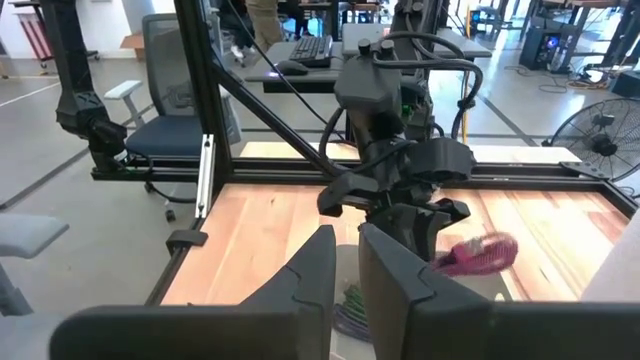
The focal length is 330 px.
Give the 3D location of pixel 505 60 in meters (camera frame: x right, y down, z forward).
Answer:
(2.768, -1.792, 4.719)

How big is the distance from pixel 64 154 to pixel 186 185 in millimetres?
2716

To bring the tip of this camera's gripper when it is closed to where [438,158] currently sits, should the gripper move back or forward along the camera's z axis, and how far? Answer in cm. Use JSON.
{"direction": "forward", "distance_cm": 18.7}

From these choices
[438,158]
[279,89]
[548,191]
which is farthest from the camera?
[279,89]

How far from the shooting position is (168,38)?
191.4 centimetres

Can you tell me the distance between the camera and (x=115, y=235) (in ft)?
5.95

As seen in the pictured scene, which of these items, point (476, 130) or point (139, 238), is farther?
point (476, 130)

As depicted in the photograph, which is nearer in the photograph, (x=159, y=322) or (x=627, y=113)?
(x=159, y=322)

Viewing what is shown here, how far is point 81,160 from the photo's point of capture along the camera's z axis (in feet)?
8.40

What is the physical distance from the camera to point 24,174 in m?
2.39

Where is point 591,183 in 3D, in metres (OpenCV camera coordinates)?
(0.517, 0.002, 0.604)

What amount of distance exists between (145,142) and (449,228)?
166.7cm

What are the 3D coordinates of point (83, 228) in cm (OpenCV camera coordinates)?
(-136.5, 27.0, 187.0)

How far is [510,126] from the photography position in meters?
2.86

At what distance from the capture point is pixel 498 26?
453.6 centimetres

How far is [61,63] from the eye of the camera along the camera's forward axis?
554 millimetres

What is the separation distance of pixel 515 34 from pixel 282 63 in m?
5.20

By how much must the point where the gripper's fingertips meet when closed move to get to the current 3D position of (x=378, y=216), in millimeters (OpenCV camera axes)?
(47, 14, 197)

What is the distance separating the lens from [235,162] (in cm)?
68.4

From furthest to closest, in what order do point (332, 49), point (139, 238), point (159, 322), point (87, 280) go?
point (139, 238) → point (87, 280) → point (332, 49) → point (159, 322)

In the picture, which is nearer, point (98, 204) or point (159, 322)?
point (159, 322)

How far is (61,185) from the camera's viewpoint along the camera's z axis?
2264mm

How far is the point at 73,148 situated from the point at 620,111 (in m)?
4.02

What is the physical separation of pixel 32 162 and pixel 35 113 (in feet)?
4.28

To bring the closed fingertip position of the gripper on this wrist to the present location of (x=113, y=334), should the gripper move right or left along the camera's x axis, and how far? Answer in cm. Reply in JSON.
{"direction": "left", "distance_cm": 3.3}

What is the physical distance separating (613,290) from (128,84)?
7.156 feet

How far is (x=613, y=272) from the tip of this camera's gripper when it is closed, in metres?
0.19
